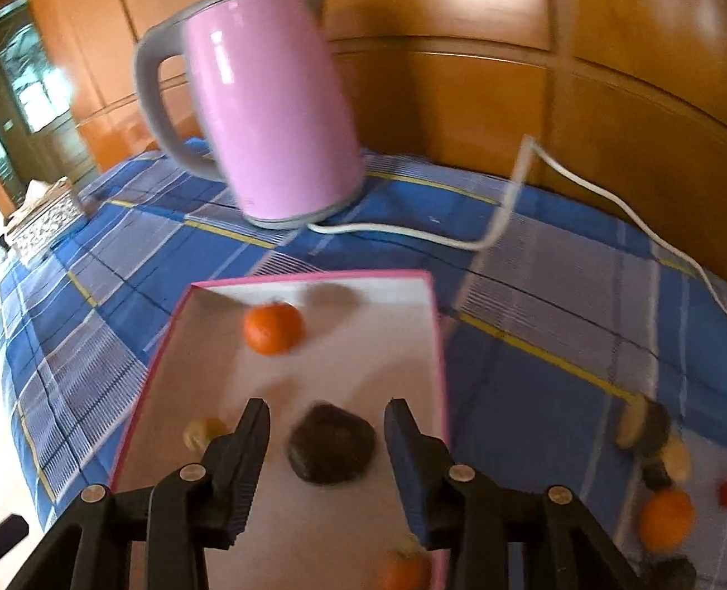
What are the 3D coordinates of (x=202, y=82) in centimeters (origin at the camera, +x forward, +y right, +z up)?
(23.8, -13.6, 19.2)

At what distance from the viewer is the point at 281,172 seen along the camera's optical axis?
0.962ft

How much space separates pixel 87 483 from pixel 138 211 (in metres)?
0.436

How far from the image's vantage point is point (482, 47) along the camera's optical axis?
281 mm

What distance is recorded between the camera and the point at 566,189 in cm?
33.8

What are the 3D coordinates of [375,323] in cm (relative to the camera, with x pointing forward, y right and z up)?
(24.0, 0.9, -2.0)

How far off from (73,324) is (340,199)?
1.112ft

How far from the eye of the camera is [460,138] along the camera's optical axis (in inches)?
14.80

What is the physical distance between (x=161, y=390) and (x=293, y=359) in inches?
3.89

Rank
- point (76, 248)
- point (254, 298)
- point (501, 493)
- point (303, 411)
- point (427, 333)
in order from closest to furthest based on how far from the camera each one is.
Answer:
point (501, 493)
point (303, 411)
point (427, 333)
point (254, 298)
point (76, 248)

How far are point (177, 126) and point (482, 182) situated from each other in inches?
26.64

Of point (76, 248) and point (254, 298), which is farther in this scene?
point (76, 248)

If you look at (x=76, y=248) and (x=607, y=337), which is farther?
(x=76, y=248)

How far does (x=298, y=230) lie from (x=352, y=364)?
167 mm

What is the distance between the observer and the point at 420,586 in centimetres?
11.4

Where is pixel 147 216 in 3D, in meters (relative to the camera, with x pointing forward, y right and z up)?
(0.435, -0.321, 0.125)

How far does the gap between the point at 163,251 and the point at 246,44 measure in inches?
10.09

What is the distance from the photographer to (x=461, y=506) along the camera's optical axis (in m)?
0.062

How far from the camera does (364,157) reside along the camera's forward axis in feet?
1.354

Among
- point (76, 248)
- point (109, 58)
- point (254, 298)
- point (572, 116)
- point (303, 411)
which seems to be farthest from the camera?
point (109, 58)

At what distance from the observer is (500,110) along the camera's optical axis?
12.73 inches

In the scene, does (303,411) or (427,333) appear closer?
(303,411)

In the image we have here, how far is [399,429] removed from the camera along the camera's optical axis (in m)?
0.091
